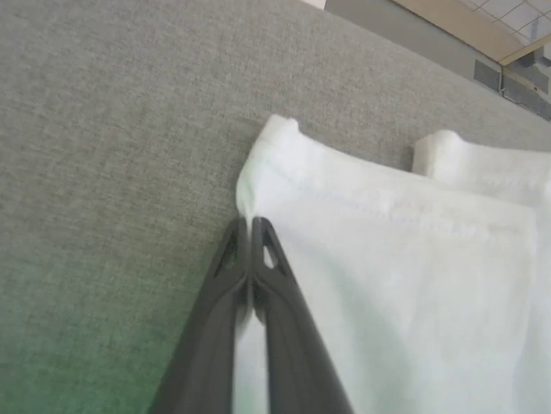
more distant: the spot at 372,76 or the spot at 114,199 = the spot at 372,76
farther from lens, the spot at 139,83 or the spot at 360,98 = the spot at 360,98
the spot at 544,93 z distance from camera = 71 cm
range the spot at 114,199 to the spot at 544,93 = 90 cm
